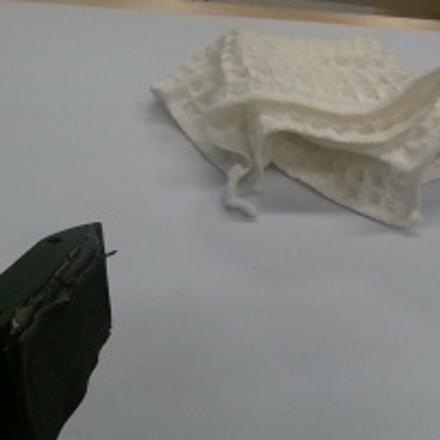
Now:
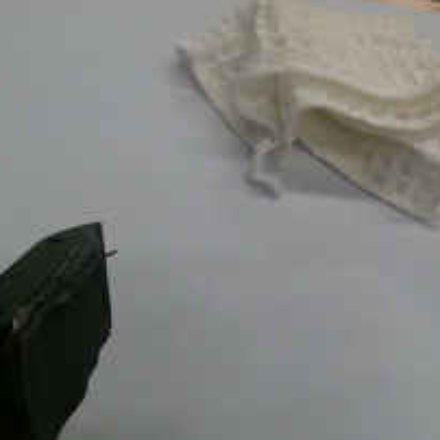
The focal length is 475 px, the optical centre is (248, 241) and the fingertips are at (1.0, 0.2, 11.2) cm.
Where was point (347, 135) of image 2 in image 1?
[319, 153]
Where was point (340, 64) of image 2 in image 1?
[303, 87]
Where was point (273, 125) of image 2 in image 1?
[244, 151]
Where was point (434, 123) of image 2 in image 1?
[397, 134]
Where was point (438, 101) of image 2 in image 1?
[400, 112]
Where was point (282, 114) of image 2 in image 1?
[250, 140]
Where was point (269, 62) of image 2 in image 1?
[233, 93]
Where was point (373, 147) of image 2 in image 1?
[345, 162]
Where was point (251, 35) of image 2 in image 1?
[218, 70]
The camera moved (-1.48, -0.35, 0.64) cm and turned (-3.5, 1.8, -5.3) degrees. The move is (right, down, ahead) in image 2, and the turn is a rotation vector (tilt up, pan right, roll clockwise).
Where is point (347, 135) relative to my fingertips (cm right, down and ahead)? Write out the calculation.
Match in image 1: (319, 153)
Lens distortion: small
Corrected for the turn = (319, 153) rotated by (3.5, -1.8, 5.3) degrees = (314, 129)
Parallax in x = 314 - 347 = -33 px
Pixels from centre = 314 - 248 = 66 px
Depth = (focal length * move right - pixels from centre * move ahead) / parallax = (475 * (-1.48) - 66 * 0.64) / (-33) = (-703 - 42.24) / (-33) = -745.24 / (-33) = 22.6 cm
Right of the camera = (x - centre x) * depth / focal length = (347 - 248) * 22.6 / 475 = 4.7 cm
Down from the camera = (y - centre y) * depth / focal length = (135 - 241) * 22.6 / 475 = -5.0 cm
From the fingertips = (right, down, depth) - fingertips = (4.7, -5.0, 22.6) - (1.0, 0.2, 11.2) = (3.7, -5.2, 11.4) cm
Would the fingertips close on that exact spot? no
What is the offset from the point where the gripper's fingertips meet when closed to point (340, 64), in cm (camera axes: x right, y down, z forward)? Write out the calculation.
Match in image 1: (303, 87)
Lens distortion: small
Corrected for the turn = (303, 87) rotated by (3.5, -1.8, 5.3) degrees = (305, 60)
Parallax in x = 305 - 340 = -35 px
Pixels from centre = 305 - 248 = 57 px
Depth = (focal length * move right - pixels from centre * move ahead) / parallax = (475 * (-1.48) - 57 * 0.64) / (-35) = (-703 - 36.48) / (-35) = -739.48 / (-35) = 21.1 cm
Right of the camera = (x - centre x) * depth / focal length = (340 - 248) * 21.1 / 475 = 4.1 cm
Down from the camera = (y - centre y) * depth / focal length = (64 - 241) * 21.1 / 475 = -7.9 cm
From the fingertips = (right, down, depth) - fingertips = (4.1, -7.9, 21.1) - (1.0, 0.2, 11.2) = (3.1, -8.1, 9.9) cm
Would the fingertips close on that exact spot? no
